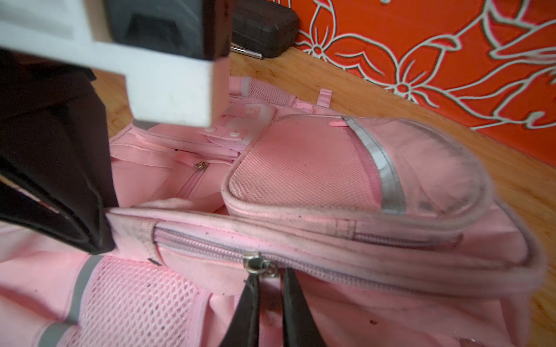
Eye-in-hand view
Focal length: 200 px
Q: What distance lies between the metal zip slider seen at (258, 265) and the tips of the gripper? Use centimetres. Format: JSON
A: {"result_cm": 1.0}
